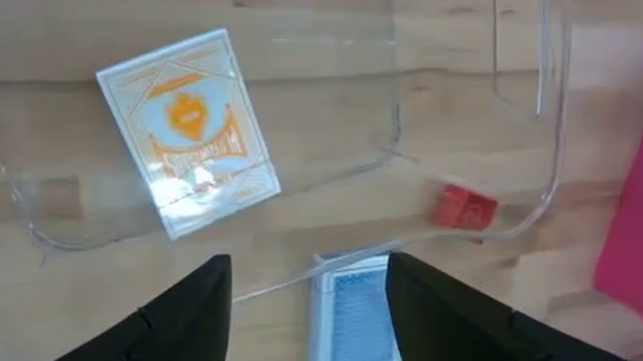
<question>Could you tell me the width of the white-and-orange card box? I need it in cm. A rough figure will do. Leave out the unit.</question>
<answer>6</answer>
<question>how long the white-and-orange card box is? I need it in cm. A rough figure will do. Leave out the unit.</question>
<answer>9</answer>
